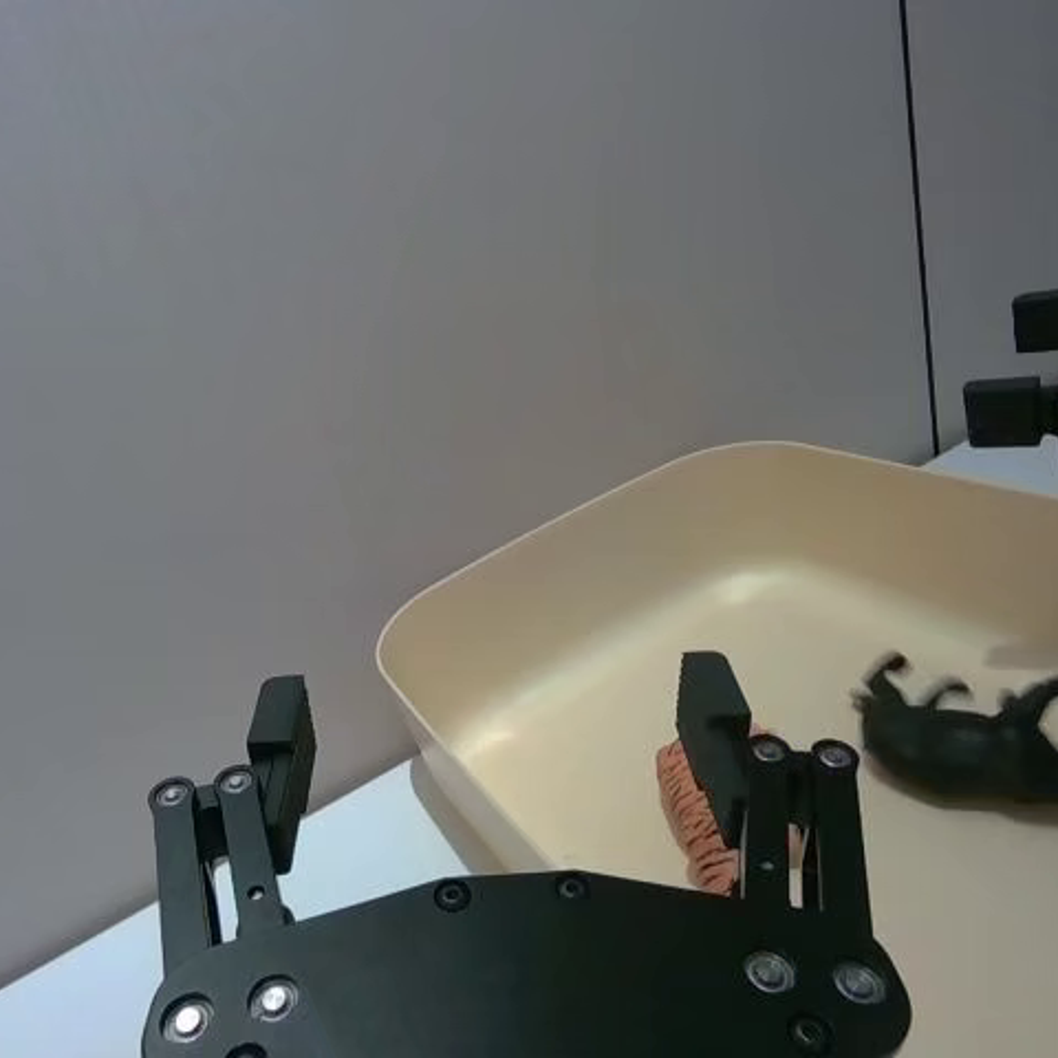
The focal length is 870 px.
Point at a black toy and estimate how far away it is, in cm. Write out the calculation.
Pixel: (990, 752)
Opposite edges: (996, 804), (1012, 693)
Size in the image = √((1012 − 996)² + (804 − 693)²) = 112 px
Actual size ≈ 4.0 cm
Depth = focal length × actual size ÷ size in the image = 870 × 4.0 ÷ 112 = 31.1 cm
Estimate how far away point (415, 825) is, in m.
0.386
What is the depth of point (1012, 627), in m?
0.359
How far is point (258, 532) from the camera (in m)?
0.356
